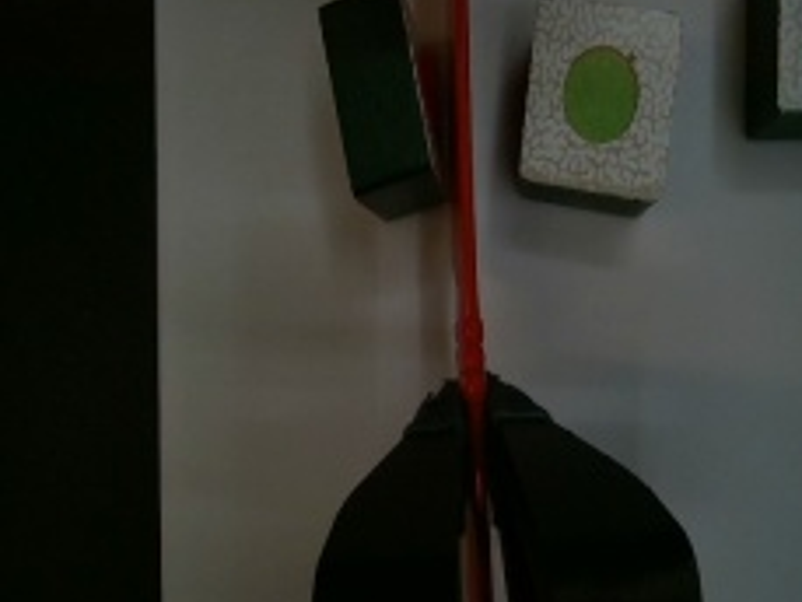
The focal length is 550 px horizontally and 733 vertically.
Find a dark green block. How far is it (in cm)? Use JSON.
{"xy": [386, 138], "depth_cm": 12.9}
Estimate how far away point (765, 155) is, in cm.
15.0
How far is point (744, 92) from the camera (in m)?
0.15
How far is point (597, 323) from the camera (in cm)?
15.6
